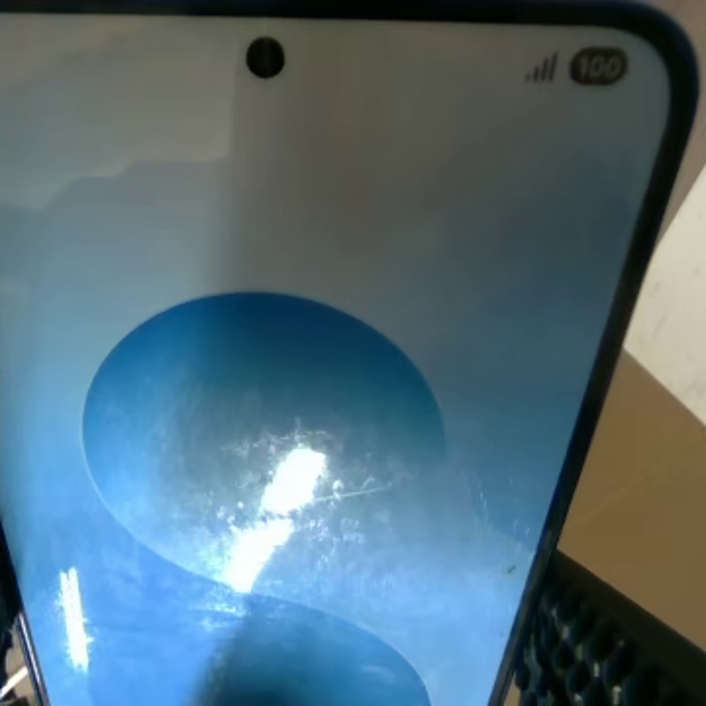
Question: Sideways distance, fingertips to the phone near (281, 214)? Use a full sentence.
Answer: The arm's lateral step to align the jaws with the phone is 0.2 cm right.

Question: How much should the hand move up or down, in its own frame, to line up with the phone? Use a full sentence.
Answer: To bring the jaws onto the phone vertically in the wrist view, the gripper should travel 5.5 cm up.

